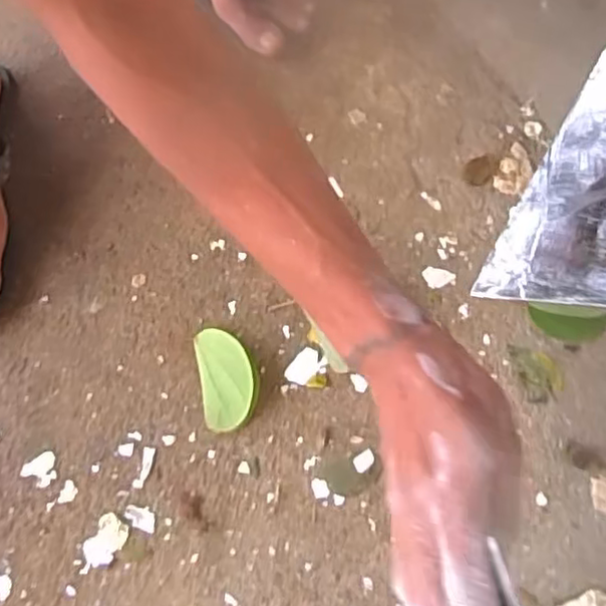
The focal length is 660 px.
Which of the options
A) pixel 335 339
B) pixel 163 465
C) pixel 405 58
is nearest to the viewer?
pixel 335 339

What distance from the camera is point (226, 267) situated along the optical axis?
51.3cm

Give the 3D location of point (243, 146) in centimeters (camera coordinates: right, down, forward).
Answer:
(-2.9, -7.7, 30.7)

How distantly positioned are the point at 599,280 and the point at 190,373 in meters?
0.35

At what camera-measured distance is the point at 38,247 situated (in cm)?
50.7

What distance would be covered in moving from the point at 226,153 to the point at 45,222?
26.8cm

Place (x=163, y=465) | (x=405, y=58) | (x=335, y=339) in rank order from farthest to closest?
(x=405, y=58), (x=163, y=465), (x=335, y=339)

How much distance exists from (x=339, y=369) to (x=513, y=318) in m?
0.14

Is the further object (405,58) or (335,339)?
(405,58)

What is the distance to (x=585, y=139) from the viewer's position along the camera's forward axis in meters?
0.20

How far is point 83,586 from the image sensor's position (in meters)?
0.45

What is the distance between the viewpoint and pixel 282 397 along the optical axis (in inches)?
19.17

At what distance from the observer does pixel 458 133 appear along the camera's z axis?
1.810 ft

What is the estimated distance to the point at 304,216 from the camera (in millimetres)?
322

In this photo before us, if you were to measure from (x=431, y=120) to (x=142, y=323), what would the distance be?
0.29 meters

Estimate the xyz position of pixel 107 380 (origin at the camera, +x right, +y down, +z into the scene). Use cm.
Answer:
(-13.9, 4.9, 48.3)

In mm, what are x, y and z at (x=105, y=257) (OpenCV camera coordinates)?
(-154, -40, 509)

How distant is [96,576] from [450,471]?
254mm

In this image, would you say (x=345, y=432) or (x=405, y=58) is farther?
(x=405, y=58)

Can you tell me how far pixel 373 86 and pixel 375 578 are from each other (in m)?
0.38

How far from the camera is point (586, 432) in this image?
485 millimetres

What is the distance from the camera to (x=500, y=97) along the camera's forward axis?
22.27 inches
